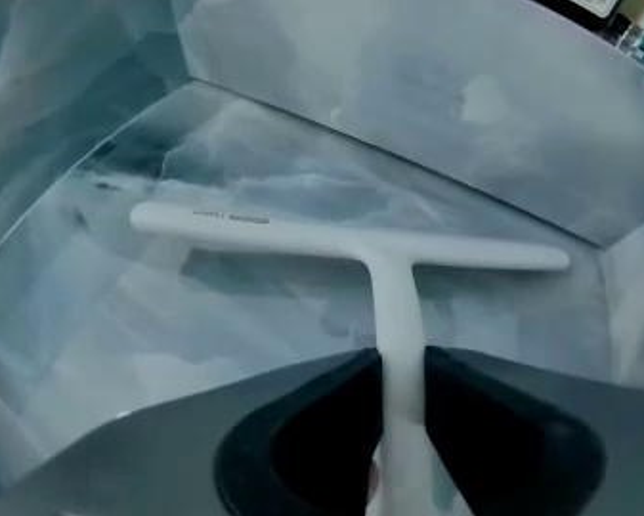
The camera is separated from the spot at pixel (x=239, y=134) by 207 mm.
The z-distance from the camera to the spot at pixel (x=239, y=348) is 151 mm.
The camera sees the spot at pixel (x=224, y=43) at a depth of 186 mm.
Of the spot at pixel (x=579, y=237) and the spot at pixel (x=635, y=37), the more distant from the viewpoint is the spot at pixel (x=579, y=237).
